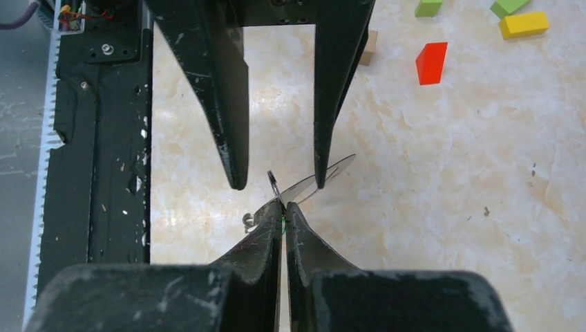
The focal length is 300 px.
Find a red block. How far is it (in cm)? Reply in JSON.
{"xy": [430, 62], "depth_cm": 35.2}
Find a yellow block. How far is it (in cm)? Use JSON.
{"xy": [524, 24], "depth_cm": 36.8}
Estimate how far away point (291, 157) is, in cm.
35.2
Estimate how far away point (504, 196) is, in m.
0.337
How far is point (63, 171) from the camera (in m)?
0.347
